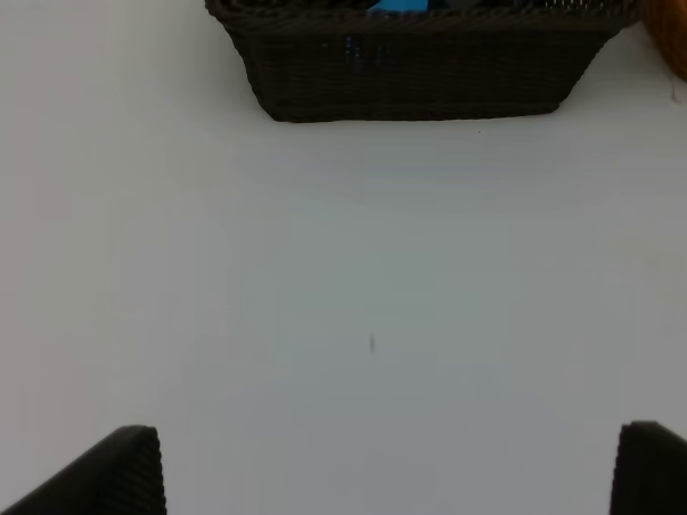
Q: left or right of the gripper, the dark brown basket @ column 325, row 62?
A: left
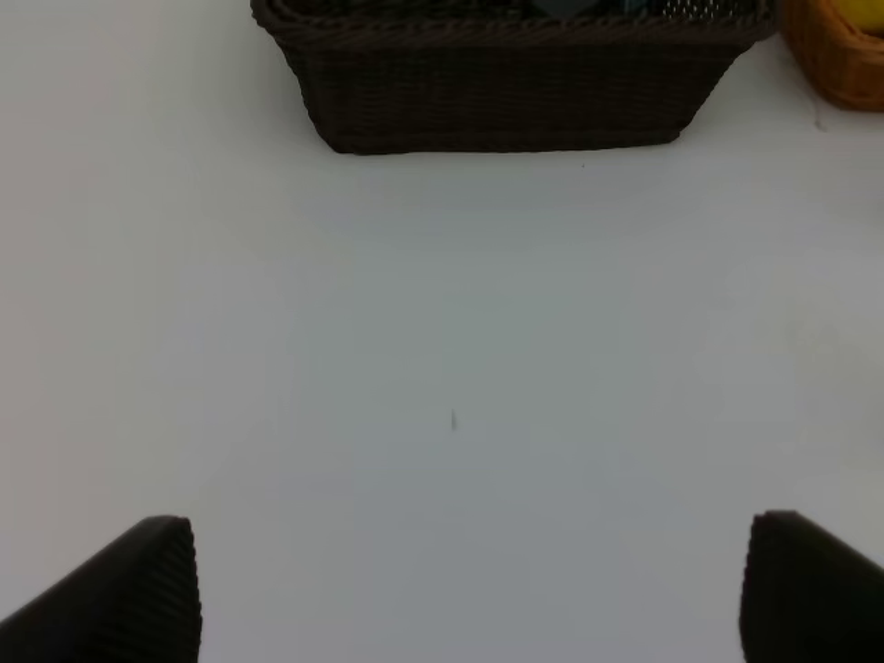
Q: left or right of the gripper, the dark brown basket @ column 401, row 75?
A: left
